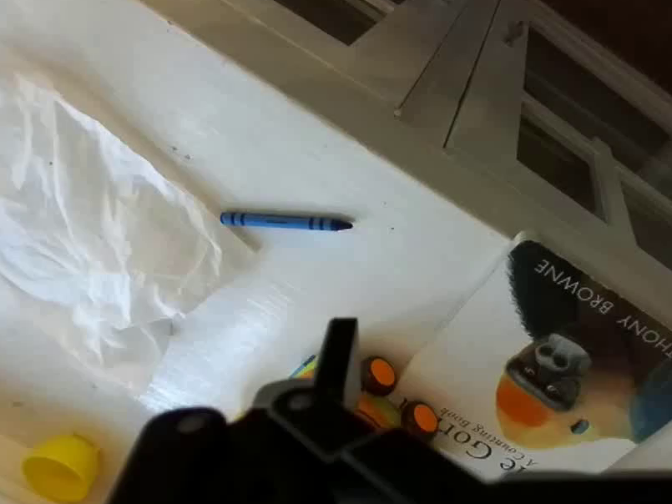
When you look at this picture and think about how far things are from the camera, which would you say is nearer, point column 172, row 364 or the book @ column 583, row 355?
The book @ column 583, row 355.
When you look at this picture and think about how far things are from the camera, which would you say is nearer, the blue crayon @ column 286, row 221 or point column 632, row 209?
The blue crayon @ column 286, row 221.
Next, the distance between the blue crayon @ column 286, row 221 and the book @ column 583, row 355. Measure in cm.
20.5 centimeters.
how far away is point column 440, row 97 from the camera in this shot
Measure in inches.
19.5 inches.
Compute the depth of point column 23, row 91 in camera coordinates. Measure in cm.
39.2 centimeters.
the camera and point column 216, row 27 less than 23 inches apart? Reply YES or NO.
YES.
